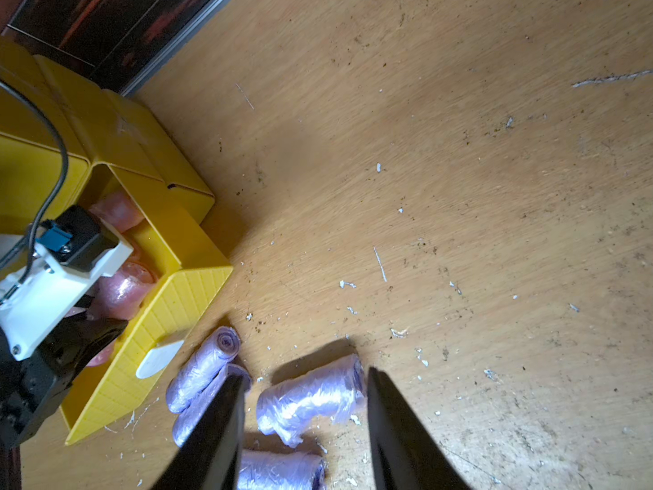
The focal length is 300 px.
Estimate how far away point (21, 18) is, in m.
0.394
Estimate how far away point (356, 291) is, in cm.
29.1
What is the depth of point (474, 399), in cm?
23.7
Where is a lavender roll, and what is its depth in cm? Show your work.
Location: (219, 350)
Opposite edges: (167, 403), (235, 332)
Apparent size = √((235 - 167)² + (403 - 332)²) = 98 px
Actual size ≈ 10.6 cm
Distance from the camera = focal length · actual size / apparent size = 300 · 10.6 / 98 = 32.4 cm
